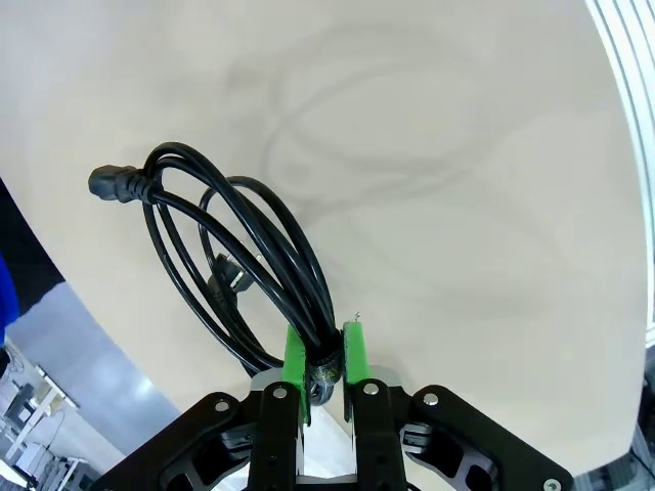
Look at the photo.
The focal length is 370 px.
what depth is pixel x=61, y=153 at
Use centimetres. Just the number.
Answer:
30.1
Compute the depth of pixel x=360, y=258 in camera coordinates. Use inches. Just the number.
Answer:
12.1
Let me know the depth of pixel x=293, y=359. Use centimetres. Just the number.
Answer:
12.7
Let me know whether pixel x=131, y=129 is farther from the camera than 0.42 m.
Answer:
No
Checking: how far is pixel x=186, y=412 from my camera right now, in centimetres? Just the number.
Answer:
9.7
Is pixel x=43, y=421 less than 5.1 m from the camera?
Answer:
Yes
